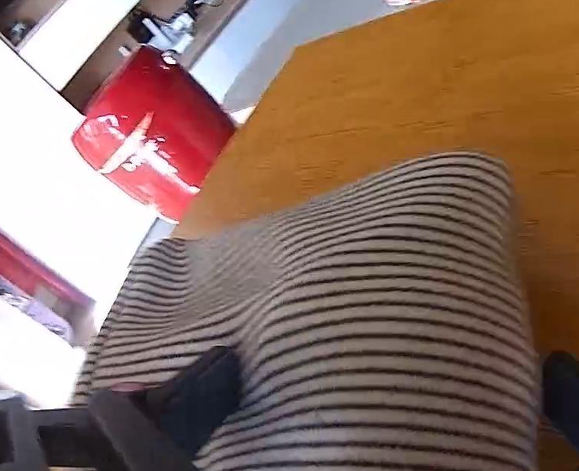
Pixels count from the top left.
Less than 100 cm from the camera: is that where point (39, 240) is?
Nope
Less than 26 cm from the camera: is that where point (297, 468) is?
Yep
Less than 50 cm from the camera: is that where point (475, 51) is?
Yep
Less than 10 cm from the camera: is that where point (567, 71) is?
Nope
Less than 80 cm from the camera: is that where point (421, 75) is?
Yep
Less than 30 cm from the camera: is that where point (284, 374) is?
Yep
